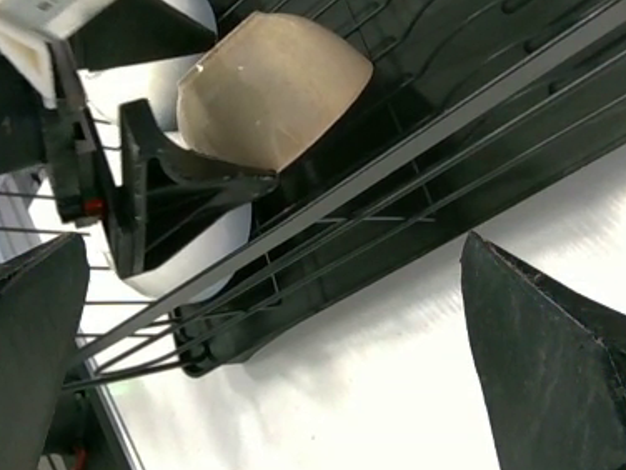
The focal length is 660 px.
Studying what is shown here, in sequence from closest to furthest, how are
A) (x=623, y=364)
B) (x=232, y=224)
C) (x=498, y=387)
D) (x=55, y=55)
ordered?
(x=623, y=364) < (x=498, y=387) < (x=55, y=55) < (x=232, y=224)

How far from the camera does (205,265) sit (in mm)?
408

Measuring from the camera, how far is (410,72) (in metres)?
0.397

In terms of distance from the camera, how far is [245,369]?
0.500 meters

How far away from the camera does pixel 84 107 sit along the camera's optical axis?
23.1cm

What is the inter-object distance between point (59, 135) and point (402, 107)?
0.711 ft

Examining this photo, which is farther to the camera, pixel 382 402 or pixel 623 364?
pixel 382 402

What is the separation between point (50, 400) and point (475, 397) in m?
0.299

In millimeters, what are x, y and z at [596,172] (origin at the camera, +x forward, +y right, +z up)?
(349, 150, 33)

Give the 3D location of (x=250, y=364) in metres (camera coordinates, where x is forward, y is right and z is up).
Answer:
(0.497, -0.047, -0.095)

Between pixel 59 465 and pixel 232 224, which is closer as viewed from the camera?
pixel 232 224

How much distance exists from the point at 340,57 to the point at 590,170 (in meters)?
0.146

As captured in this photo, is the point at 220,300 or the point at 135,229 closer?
the point at 135,229

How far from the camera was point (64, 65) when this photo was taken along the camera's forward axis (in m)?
0.213

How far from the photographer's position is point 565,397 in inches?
3.69

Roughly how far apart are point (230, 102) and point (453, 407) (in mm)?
218

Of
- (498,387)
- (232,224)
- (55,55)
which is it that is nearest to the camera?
(498,387)

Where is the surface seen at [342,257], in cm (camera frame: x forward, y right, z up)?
(41.3, 1.8, -1.3)

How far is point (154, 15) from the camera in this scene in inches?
12.19

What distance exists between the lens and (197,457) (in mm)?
526

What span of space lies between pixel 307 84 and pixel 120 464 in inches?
15.91

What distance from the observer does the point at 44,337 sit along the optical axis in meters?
0.126

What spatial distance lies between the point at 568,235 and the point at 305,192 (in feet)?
0.538
